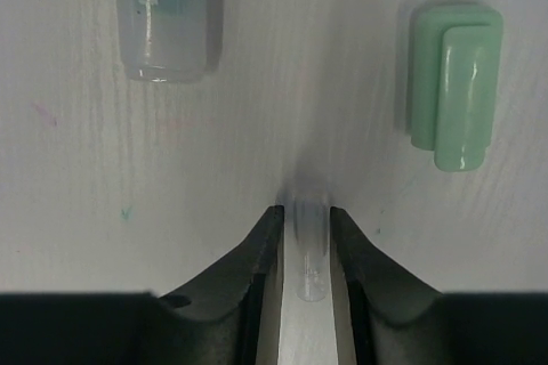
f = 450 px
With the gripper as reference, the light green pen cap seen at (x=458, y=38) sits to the right.
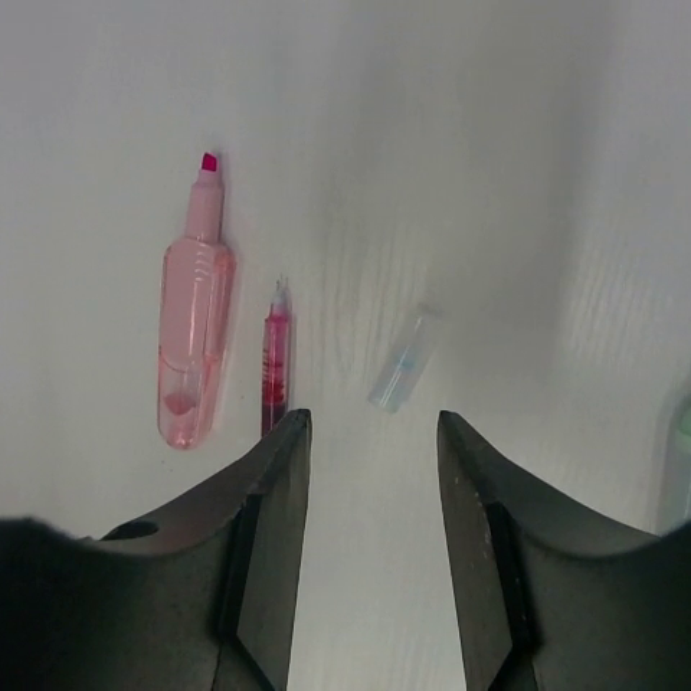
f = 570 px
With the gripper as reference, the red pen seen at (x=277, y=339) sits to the left.
